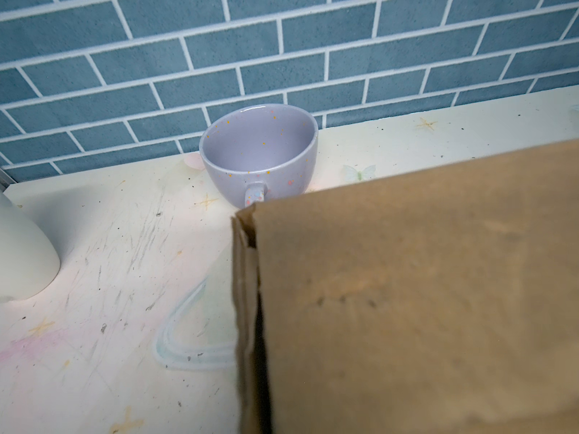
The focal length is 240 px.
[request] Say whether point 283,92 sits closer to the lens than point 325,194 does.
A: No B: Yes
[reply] A
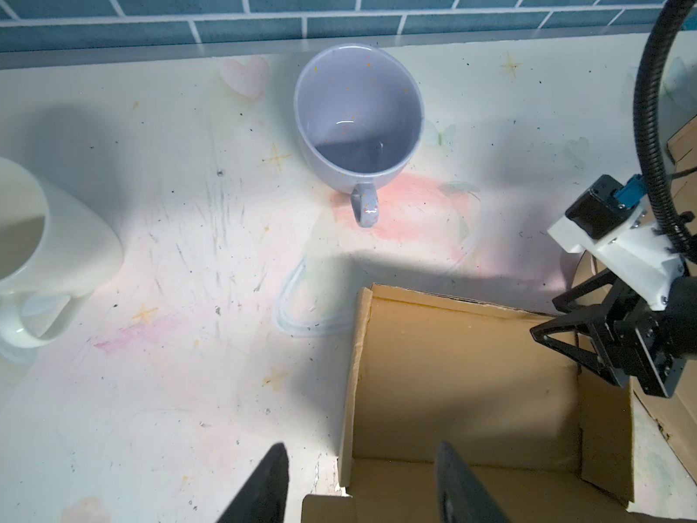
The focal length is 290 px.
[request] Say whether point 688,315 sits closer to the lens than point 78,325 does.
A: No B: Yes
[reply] B
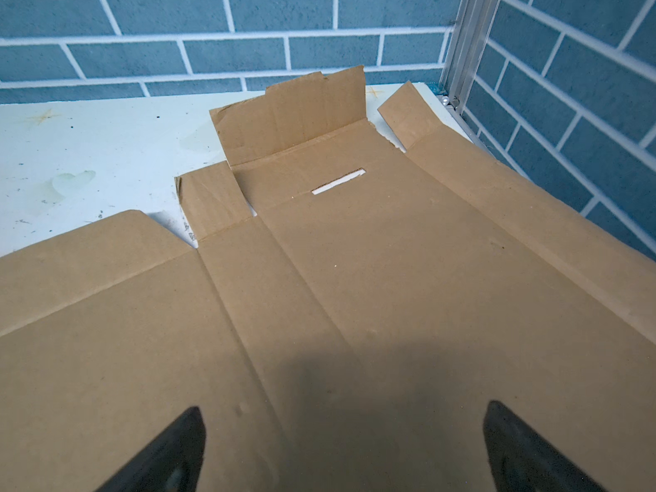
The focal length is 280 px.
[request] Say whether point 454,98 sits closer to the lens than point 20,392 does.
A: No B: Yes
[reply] A
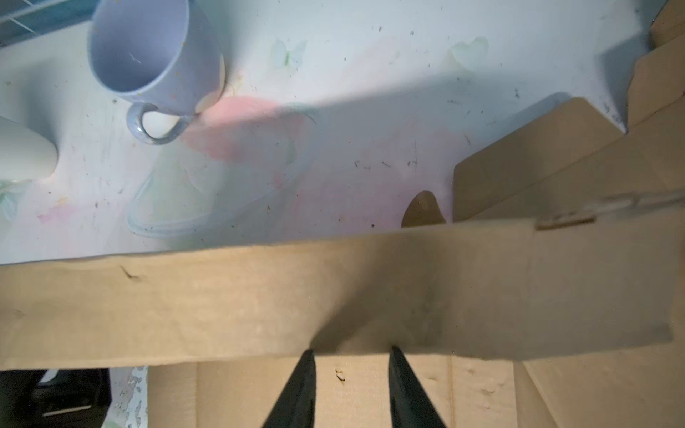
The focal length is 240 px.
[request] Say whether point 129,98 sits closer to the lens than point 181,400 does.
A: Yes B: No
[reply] A
